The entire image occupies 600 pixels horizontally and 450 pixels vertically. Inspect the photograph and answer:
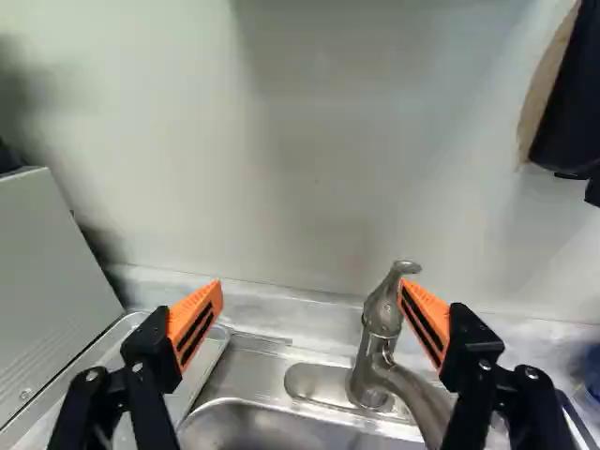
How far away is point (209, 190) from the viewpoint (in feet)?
1.16

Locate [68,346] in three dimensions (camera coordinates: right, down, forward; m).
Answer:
(-0.394, 0.182, 0.352)

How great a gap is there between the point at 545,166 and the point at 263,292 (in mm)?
432

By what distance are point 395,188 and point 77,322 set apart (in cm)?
55.0

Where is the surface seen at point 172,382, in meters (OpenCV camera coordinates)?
(-0.073, 0.078, 0.118)

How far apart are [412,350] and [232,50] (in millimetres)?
524

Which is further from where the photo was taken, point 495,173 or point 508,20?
point 495,173

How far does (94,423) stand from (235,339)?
0.37 meters

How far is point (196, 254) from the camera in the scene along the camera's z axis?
423 mm

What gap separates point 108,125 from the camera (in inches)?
12.99

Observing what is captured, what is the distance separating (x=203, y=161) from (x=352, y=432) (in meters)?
0.45

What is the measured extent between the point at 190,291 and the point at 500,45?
0.57 meters

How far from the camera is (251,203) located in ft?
1.15

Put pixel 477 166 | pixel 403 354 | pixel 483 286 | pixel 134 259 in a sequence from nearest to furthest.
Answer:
pixel 477 166, pixel 483 286, pixel 403 354, pixel 134 259

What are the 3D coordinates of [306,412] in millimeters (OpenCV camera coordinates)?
(-5, 264, 329)

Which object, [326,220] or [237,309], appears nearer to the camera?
[326,220]

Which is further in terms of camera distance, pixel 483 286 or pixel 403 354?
pixel 403 354

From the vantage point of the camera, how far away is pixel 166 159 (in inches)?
13.38

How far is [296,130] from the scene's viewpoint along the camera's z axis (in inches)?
11.34

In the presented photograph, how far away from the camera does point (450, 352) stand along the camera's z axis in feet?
0.37

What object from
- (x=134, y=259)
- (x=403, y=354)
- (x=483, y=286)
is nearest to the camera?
(x=483, y=286)

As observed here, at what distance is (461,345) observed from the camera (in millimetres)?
109

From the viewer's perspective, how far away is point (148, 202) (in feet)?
1.26
